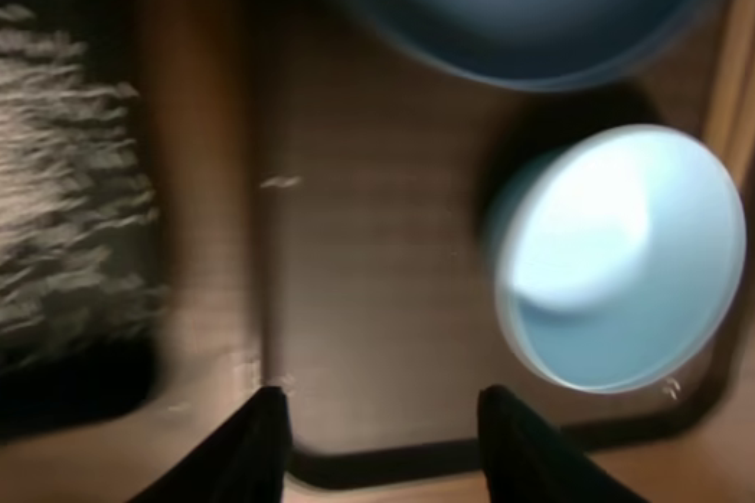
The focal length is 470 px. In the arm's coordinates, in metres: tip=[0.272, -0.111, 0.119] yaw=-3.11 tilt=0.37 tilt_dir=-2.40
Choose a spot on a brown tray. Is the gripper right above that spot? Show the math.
Brown tray: pixel (394, 141)
Where the gripper would land: (299, 259)
Error right in the image ≈ 0.044 m
Error up in the image ≈ 0.053 m
Image right, in the arm's axes = (cos(yaw), sin(yaw)) = (cos(-3.11), sin(-3.11)) = (-1.000, -0.032)
Image up, in the arm's axes = (-sin(yaw), cos(yaw)) = (0.032, -1.000)
Move = error right * image right + error up * image up = 0.044 * (-1.000, -0.032) + 0.053 * (0.032, -1.000) = (-0.042, -0.054) m
Target = tip + move = (0.272, -0.111) + (-0.042, -0.054) = (0.230, -0.165) m
Distance to move = sqrt((-0.042)^2 + (-0.054)^2) = 0.068 m
Lined up (within 0.02 m)? 0.068 >= 0.02, so no
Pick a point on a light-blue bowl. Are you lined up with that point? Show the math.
Light-blue bowl: pixel (614, 237)
Where the gripper would land: (299, 259)
Error right in the image ≈ 0.172 m
Error up in the image ≈ 0.003 m
Image right, in the arm's axes = (cos(yaw), sin(yaw)) = (cos(-3.11), sin(-3.11)) = (-1.000, -0.032)
Image up, in the arm's axes = (-sin(yaw), cos(yaw)) = (0.032, -1.000)
Move = error right * image right + error up * image up = 0.172 * (-1.000, -0.032) + 0.003 * (0.032, -1.000) = (-0.172, -0.009) m
Target = tip + move = (0.272, -0.111) + (-0.172, -0.009) = (0.100, -0.120) m
Distance to move = sqrt((-0.172)^2 + (-0.009)^2) = 0.172 m
Lined up (within 0.02 m)? 0.172 >= 0.02, so no
